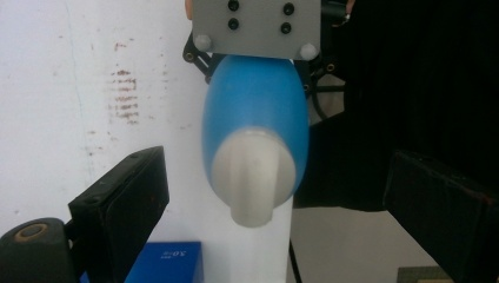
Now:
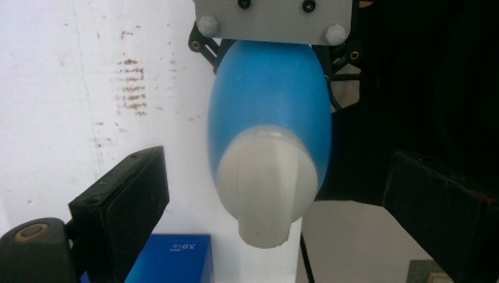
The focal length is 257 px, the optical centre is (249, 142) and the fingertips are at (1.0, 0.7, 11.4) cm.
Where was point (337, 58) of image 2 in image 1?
[315, 69]
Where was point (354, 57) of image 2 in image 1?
[331, 69]
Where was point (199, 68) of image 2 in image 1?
[190, 79]
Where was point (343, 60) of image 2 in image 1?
[320, 71]
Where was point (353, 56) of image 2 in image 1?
[329, 67]
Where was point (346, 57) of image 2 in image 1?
[323, 68]
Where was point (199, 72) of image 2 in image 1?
[190, 82]
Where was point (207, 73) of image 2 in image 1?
[199, 83]
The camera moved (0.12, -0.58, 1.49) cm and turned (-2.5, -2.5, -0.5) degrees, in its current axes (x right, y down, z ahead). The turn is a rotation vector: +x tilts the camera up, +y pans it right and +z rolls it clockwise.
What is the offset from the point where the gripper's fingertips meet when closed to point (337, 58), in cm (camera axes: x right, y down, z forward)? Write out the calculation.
Match in image 1: (315, 69)
Lens distortion: small
With the camera's turn undone = (315, 69) rotated by (2.5, 2.5, 0.5) degrees = (329, 56)
Parallax in x = 329 - 337 = -8 px, too small to triangulate
Estimated depth ~ 18.2 cm
Right of the camera = (x - centre x) * depth / focal length = (337 - 249) * 18.2 / 257 = 6.2 cm
Down from the camera = (y - centre y) * depth / focal length = (58 - 142) * 18.2 / 257 = -5.9 cm
Offset = (right, down, depth) - fingertips = (6.2, -5.9, 18.2) - (1.0, 0.7, 11.4) = (5.2, -6.6, 6.8) cm
Would the fingertips close on that exact spot? no
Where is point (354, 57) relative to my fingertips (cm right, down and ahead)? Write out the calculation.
Match in image 1: (331, 69)
Lens distortion: small
With the camera's turn undone = (331, 69) rotated by (2.5, 2.5, 0.5) degrees = (345, 56)
Parallax in x = 345 - 354 = -9 px, too small to triangulate
Estimated depth ~ 18.1 cm
Right of the camera = (x - centre x) * depth / focal length = (354 - 249) * 18.1 / 257 = 7.4 cm
Down from the camera = (y - centre y) * depth / focal length = (57 - 142) * 18.1 / 257 = -6.0 cm
Offset = (right, down, depth) - fingertips = (7.4, -6.0, 18.1) - (1.0, 0.7, 11.4) = (6.4, -6.7, 6.7) cm
Would the fingertips close on that exact spot? no
